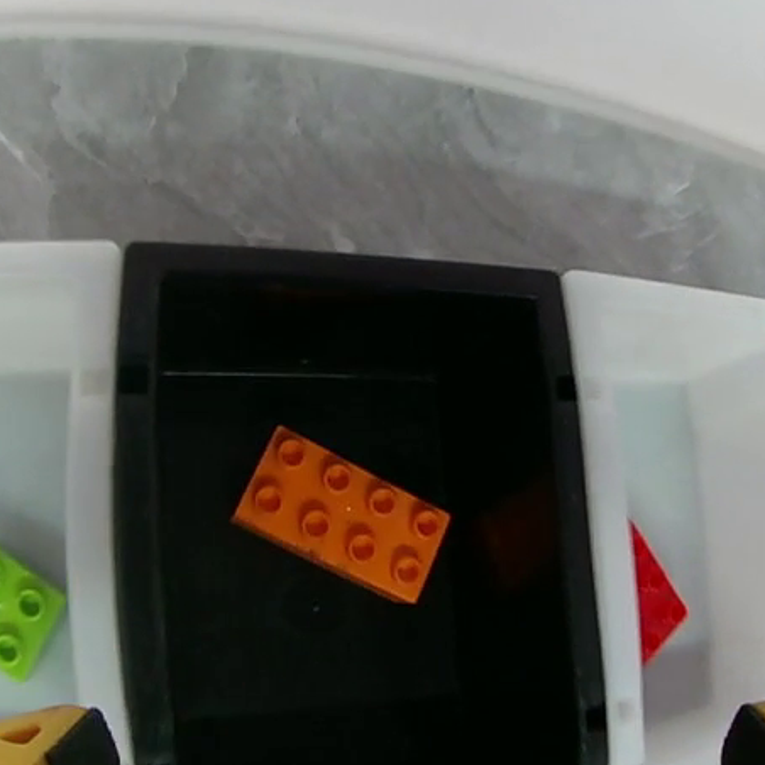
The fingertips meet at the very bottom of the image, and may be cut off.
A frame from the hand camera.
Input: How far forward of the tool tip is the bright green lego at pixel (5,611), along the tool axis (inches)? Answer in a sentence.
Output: Depth-wise, along the approach, the bright green lego at pixel (5,611) lies in front of the fingers by 2.7 inches.
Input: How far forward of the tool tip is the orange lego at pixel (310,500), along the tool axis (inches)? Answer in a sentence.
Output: Depth-wise, along the approach, the orange lego at pixel (310,500) lies in front of the fingers by 4.7 inches.
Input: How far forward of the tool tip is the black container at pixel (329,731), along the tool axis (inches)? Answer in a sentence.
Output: Depth-wise, along the approach, the black container at pixel (329,731) lies in front of the fingers by 3.4 inches.
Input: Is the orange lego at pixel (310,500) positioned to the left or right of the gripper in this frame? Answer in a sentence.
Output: To line up with the orange lego at pixel (310,500), the gripper must shift left.
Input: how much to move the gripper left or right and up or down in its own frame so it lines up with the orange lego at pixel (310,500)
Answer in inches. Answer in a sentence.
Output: Aligning the claw with the orange lego at pixel (310,500) in the tool frame takes 1.5 inches to the left and 1.5 inches down.
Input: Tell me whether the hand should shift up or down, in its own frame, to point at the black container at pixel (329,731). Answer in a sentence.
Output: In the tool frame, the vertical direction toward the black container at pixel (329,731) is down.
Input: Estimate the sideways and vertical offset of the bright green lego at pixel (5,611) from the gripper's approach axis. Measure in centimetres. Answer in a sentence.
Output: The alignment correction needed for the bright green lego at pixel (5,611) in the gripper frame is 12.5 centimetres to the left and 4.9 centimetres down.
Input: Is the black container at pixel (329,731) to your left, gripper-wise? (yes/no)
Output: yes
